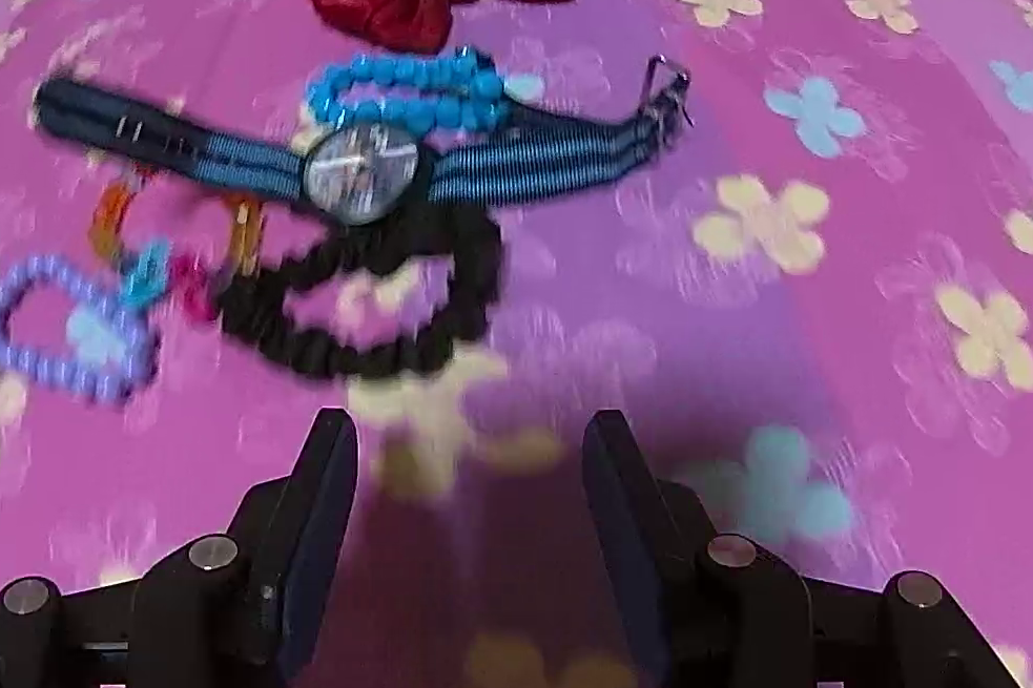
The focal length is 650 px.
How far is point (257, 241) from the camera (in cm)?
18.8
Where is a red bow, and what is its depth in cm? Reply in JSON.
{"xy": [386, 4], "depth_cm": 23.2}
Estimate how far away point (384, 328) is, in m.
0.17
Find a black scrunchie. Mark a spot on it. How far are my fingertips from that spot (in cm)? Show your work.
Where the fingertips would meet: pixel (464, 442), depth ~ 12.9 cm
Black scrunchie: pixel (420, 232), depth ~ 17.6 cm
Ahead = object depth - fingertip depth = 17.6 - 12.9 = 4.7 cm
Right of the fingertips ~ -1.1 cm
Down from the fingertips ~ -4.5 cm
Total distance = sqrt(ahead**2 + right**2 + down**2) = sqrt(4.7**2 + (-1.1)**2 + (-4.5)**2) = 6.6 cm
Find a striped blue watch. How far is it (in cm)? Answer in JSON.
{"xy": [362, 170], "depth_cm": 18.9}
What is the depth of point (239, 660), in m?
0.06
